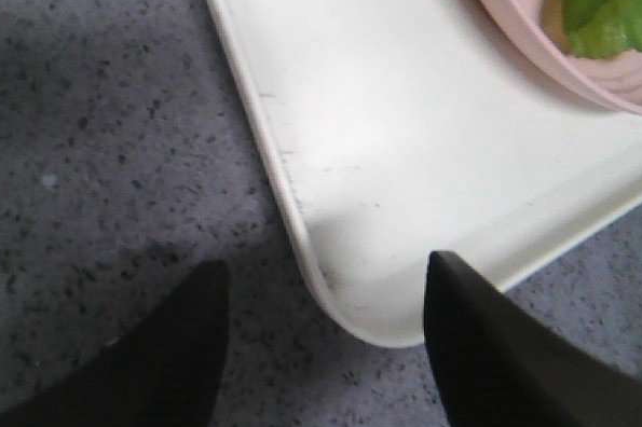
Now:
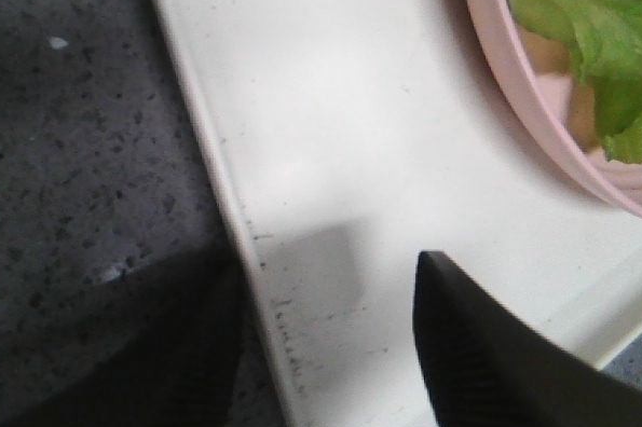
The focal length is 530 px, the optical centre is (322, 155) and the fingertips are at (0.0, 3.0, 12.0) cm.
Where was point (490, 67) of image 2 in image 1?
out of view
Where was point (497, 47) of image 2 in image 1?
out of view
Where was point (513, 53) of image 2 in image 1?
out of view
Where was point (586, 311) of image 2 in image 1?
[570, 198]
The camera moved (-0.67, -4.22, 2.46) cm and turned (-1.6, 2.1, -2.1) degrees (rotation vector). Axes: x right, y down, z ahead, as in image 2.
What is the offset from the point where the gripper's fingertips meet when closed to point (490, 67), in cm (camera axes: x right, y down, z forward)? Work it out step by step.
In image 1: out of view, so can't triangulate
Estimated depth ≈ 16.4 cm
Right of the camera = (x - centre x) × depth / focal length = (490 - 322) × 16.4 / 530 = 5.2 cm
Down from the camera = (y - centre y) × depth / focal length = (67 - 155) × 16.4 / 530 = -2.7 cm
Offset = (right, down, depth) - fingertips = (5.2, -2.7, 16.4) - (0.0, 3.0, 12.0) = (5.2, -5.7, 4.4) cm
Between the fingers? no
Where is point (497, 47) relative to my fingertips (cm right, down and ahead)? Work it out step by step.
In image 1: out of view, so can't triangulate
Estimated depth ≈ 15.6 cm
Right of the camera = (x - centre x) × depth / focal length = (497 - 322) × 15.6 / 530 = 5.2 cm
Down from the camera = (y - centre y) × depth / focal length = (47 - 155) × 15.6 / 530 = -3.2 cm
Offset = (right, down, depth) - fingertips = (5.2, -3.2, 15.6) - (0.0, 3.0, 12.0) = (5.2, -6.2, 3.6) cm
Between the fingers? no
